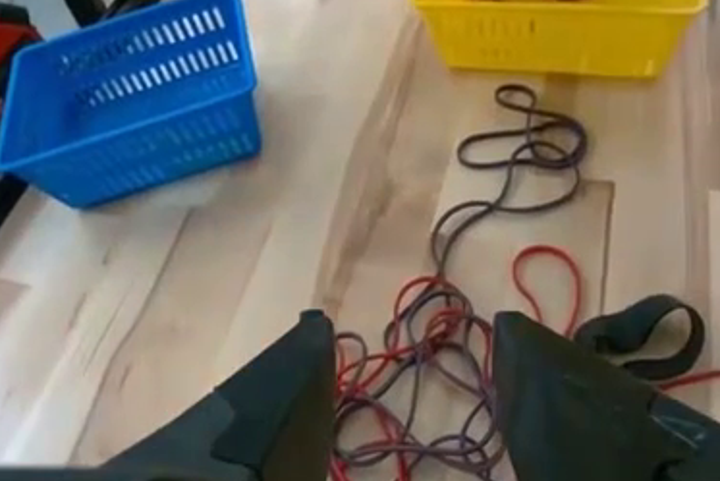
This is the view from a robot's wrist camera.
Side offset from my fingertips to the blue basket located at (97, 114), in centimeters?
19.2cm to the left

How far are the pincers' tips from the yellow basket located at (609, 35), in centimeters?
28.1cm

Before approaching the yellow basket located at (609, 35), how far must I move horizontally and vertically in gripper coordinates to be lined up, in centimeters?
12.2cm to the right, 3.8cm up

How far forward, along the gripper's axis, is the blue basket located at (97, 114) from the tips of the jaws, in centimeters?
33.3cm

